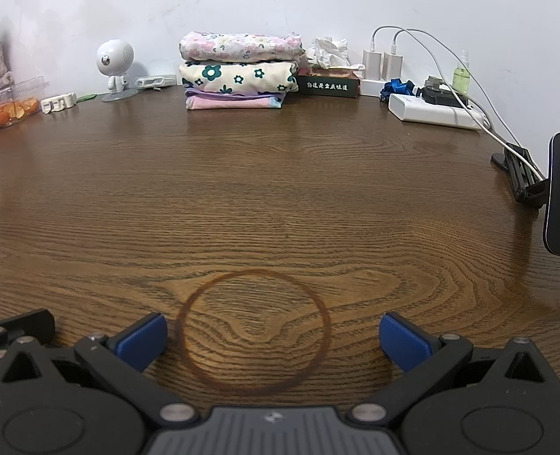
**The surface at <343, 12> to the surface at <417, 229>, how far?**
~521 mm.

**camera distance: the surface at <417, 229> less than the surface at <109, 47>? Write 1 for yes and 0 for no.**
1

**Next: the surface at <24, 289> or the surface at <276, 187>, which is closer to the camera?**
The surface at <24, 289>.

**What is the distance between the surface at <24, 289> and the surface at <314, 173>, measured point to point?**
~251 mm.

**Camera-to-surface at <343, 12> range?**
~528 mm.

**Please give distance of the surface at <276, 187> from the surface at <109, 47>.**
~538 mm.

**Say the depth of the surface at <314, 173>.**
~287 mm.

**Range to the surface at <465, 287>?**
~175 mm.

